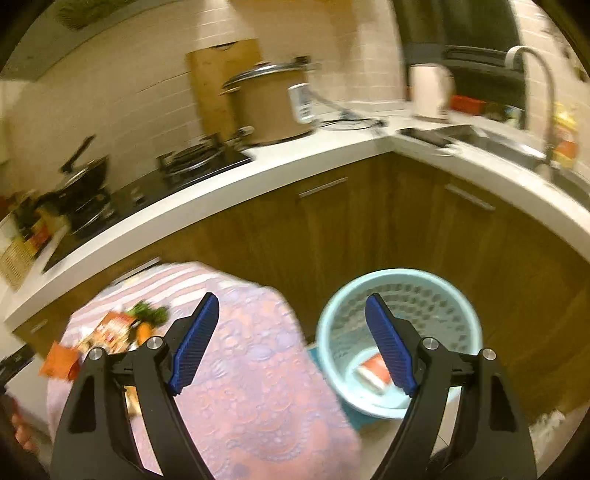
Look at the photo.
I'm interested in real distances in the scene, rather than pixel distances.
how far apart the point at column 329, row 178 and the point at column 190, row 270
about 0.386 metres
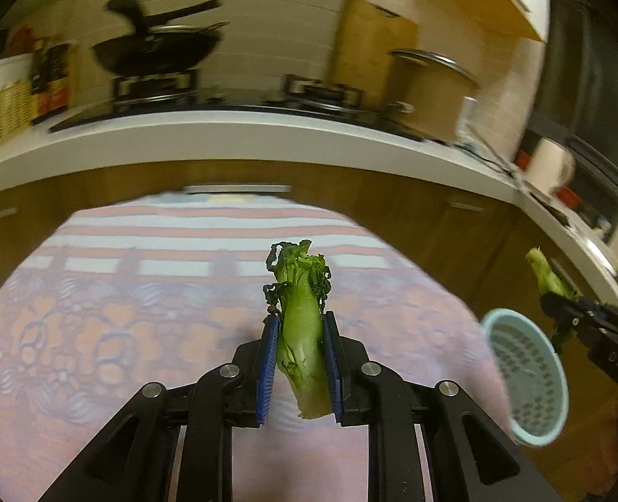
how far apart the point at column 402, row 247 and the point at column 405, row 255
about 0.034 metres
